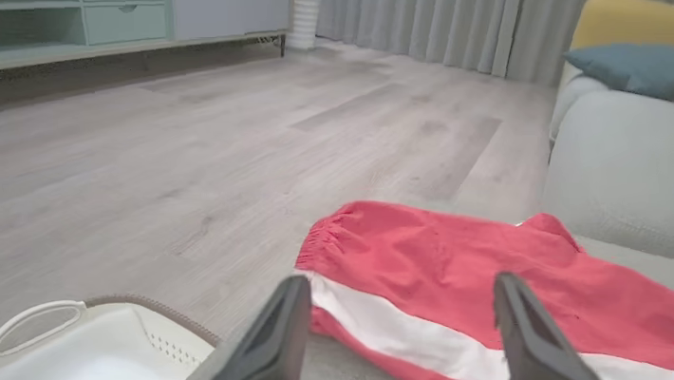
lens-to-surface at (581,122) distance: 115 cm.
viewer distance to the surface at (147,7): 215 cm.
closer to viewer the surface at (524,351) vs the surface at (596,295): The surface at (524,351).
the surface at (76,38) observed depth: 194 cm.
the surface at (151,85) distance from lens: 221 cm.
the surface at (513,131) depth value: 221 cm.
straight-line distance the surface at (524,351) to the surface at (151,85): 234 cm.
